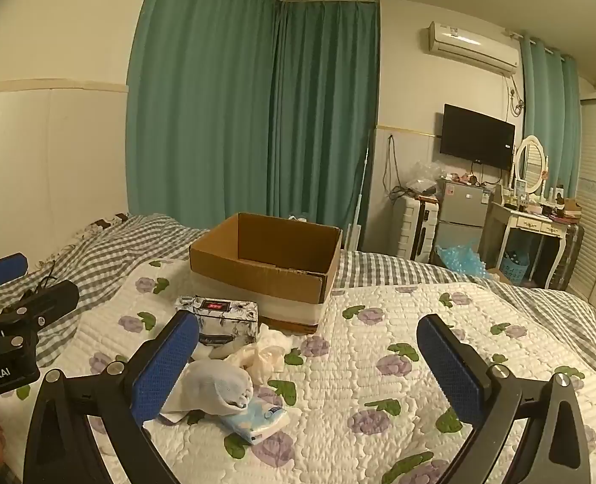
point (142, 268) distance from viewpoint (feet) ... 1.6
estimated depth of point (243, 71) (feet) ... 4.9
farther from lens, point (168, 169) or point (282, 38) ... point (282, 38)
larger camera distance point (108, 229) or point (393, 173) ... point (393, 173)
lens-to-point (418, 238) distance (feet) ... 5.8
